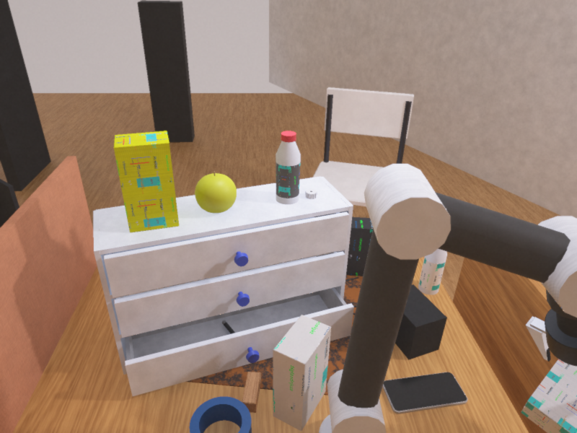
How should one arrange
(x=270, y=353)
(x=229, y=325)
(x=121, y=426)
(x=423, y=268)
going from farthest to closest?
(x=423, y=268)
(x=229, y=325)
(x=270, y=353)
(x=121, y=426)

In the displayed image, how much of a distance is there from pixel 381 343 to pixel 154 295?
0.447 meters

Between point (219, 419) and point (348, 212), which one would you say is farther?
point (348, 212)

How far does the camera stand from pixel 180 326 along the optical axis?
103.0cm

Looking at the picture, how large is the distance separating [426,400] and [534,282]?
400 millimetres

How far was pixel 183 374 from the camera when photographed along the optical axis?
0.892 m

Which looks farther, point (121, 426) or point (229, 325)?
point (229, 325)

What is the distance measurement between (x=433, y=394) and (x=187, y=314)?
0.523 meters

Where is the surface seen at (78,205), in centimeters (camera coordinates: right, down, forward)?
(-53.7, -2.9, 113.1)

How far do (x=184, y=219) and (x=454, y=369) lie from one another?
65.9 cm

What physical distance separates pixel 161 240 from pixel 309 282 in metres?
0.340

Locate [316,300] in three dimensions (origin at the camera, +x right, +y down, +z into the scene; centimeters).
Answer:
(7.0, 21.3, 112.4)

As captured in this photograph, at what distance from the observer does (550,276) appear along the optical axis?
521mm

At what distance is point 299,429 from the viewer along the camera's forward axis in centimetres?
82.3

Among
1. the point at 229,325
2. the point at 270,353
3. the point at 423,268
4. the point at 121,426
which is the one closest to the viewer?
the point at 121,426

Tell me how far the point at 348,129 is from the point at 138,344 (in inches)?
63.22

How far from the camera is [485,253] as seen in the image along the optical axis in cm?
52.5

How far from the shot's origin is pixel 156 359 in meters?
0.847

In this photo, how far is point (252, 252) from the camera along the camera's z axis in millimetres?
882

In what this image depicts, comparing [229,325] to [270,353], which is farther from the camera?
[229,325]

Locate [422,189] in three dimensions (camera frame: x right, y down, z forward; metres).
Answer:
(0.154, -0.031, 0.510)

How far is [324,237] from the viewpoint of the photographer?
93.2cm

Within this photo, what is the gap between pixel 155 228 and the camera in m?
0.836
